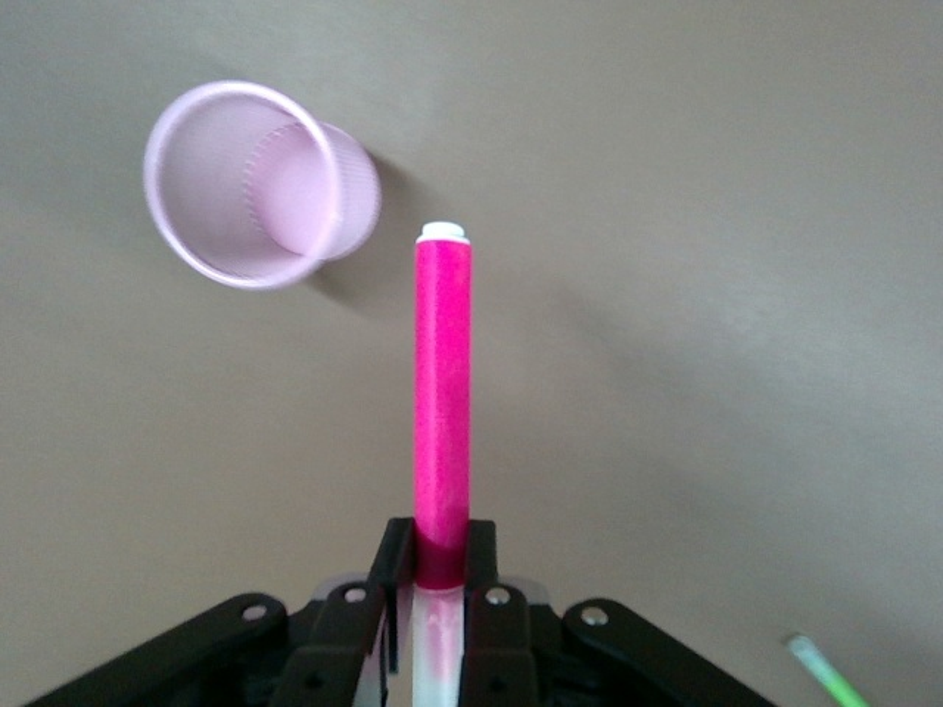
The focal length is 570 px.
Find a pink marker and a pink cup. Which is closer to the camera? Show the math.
Pink marker: pixel (444, 249), depth ≈ 14.7 cm
Pink cup: pixel (263, 192), depth ≈ 34.5 cm
Compare the depths: 14.7 < 34.5
Closer to the camera: pink marker
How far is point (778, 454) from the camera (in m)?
0.380
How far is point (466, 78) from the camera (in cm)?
32.6
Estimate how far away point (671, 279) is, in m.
0.352
